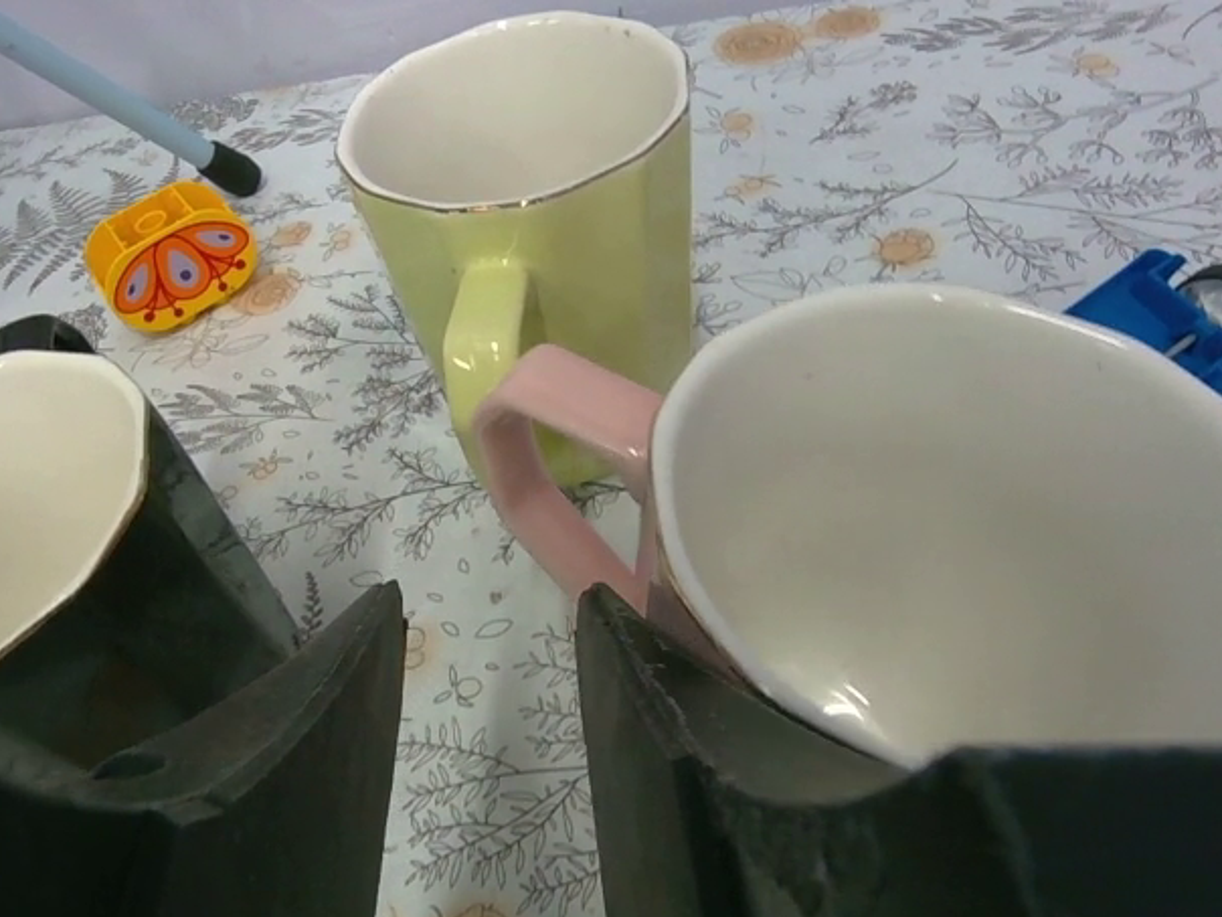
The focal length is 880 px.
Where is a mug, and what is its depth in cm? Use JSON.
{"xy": [516, 136], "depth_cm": 23.4}
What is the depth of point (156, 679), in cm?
16.5
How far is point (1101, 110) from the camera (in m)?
0.326
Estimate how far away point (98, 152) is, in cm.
48.4
